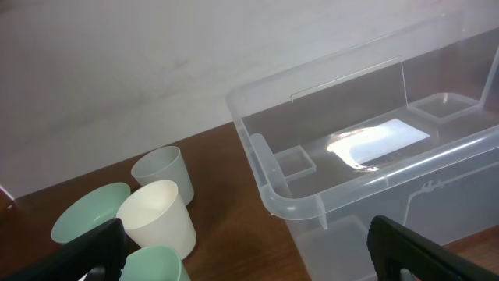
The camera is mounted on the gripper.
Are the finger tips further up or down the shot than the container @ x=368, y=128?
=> The finger tips are further down in the shot.
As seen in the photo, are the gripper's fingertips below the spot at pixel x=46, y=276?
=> No.
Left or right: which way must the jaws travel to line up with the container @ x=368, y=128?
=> I'm going with right.
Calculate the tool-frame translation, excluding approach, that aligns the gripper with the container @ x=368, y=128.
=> You'd move 200 millimetres right and 97 millimetres down.
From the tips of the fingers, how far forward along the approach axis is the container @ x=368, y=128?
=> Roughly 324 millimetres.
